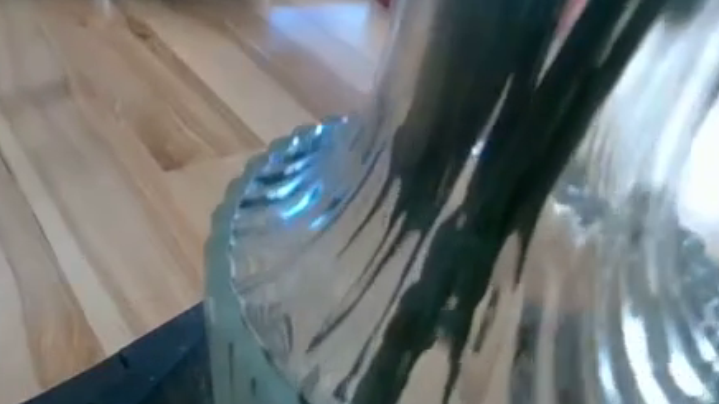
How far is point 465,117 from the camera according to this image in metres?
0.06

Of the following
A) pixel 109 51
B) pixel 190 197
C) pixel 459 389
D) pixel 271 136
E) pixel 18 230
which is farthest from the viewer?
pixel 109 51

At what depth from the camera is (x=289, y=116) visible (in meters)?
0.24

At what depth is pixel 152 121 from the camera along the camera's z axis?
0.22 metres

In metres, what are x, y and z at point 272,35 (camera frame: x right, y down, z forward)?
(-0.049, -0.094, 0.306)

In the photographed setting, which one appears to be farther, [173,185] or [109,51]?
[109,51]

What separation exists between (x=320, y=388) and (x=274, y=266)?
1.6 cm

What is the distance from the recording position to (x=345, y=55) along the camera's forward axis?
0.30m

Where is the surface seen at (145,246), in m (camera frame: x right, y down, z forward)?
(-0.066, 0.014, 0.165)

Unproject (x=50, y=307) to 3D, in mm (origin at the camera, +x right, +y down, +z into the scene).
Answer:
(-83, 28, 141)

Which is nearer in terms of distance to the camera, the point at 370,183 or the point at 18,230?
the point at 370,183

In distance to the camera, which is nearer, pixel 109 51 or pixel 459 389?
pixel 459 389

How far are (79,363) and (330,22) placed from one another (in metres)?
0.26

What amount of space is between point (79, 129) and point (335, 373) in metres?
0.18

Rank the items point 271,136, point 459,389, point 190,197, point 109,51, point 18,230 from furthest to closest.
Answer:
1. point 109,51
2. point 271,136
3. point 190,197
4. point 18,230
5. point 459,389

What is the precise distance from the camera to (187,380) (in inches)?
2.86

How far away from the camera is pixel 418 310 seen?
6.2 cm

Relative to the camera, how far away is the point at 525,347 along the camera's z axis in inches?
2.41

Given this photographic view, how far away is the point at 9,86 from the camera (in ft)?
0.70

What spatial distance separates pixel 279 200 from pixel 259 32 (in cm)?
25.4

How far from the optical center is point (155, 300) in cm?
15.0

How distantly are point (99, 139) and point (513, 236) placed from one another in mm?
182
